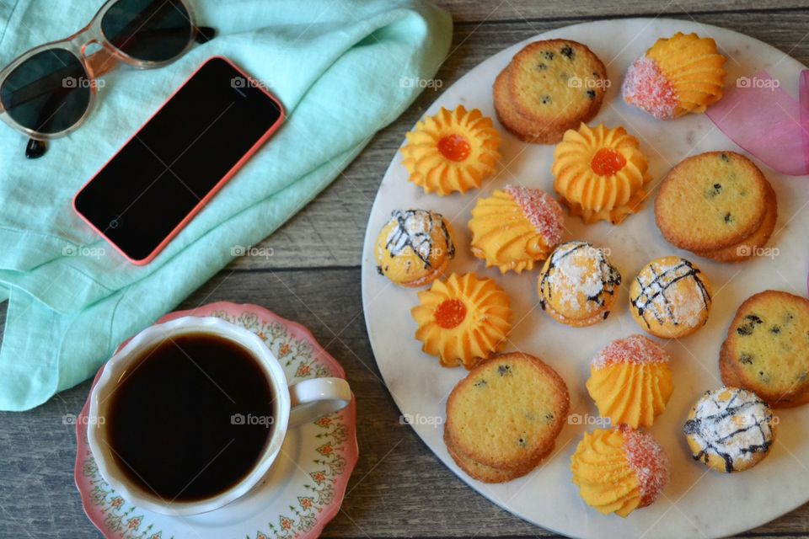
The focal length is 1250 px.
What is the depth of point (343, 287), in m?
0.724
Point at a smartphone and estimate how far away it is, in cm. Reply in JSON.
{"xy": [178, 159], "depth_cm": 71.8}
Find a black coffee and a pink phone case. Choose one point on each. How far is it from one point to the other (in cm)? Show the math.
Black coffee: pixel (191, 418), depth ≈ 63.1 cm
Pink phone case: pixel (213, 189), depth ≈ 72.0 cm
Offset in the image plane ≈ 12.1 cm
Depth offset = 72.0 - 63.1 = 8.9 cm
Straight-line distance = sqrt(offset in the image plane^2 + depth offset^2) = sqrt(12.1^2 + 8.9^2) = 15.0 cm
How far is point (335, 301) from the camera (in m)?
0.722
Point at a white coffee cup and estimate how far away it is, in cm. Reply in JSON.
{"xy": [286, 410], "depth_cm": 61.5}
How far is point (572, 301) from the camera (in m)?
0.676
